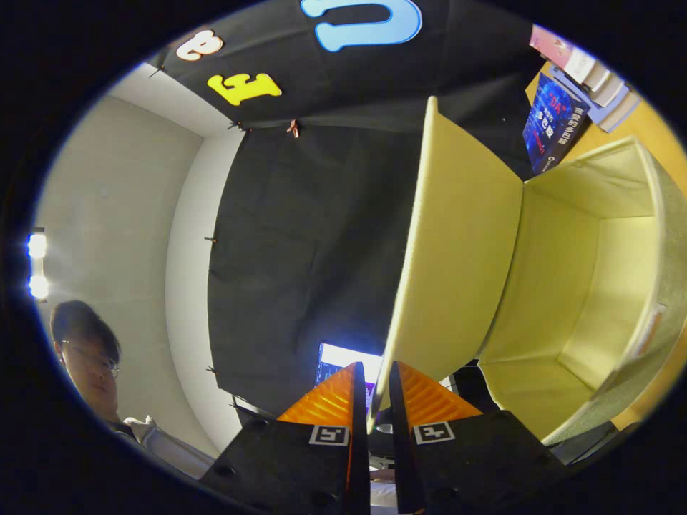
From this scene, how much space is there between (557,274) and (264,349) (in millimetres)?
1462

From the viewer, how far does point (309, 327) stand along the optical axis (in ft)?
3.828

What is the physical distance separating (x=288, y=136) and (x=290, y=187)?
0.400 m

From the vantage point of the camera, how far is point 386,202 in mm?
989

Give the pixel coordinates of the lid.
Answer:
[456, 243]

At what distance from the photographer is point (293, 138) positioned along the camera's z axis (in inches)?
47.26

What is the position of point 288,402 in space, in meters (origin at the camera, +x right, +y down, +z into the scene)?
(-0.417, 1.099, 1.263)

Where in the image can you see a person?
[87, 357]

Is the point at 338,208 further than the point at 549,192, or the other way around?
the point at 338,208

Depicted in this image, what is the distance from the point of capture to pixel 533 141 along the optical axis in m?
0.342

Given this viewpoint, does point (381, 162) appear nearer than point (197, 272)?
Yes

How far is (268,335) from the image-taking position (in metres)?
1.265

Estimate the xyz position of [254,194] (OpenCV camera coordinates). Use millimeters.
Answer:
(-545, -430, 1301)

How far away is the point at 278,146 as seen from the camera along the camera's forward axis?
4.076ft

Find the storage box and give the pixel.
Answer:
[599,286]

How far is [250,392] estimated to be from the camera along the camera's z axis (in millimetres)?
1376

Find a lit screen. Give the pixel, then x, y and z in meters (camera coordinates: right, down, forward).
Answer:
(341, 357), at (-0.018, 0.451, 0.846)

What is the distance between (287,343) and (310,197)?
91.8cm

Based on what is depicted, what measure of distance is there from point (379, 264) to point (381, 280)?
0.264ft

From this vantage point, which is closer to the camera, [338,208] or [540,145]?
[540,145]

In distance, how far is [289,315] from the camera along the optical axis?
1204mm
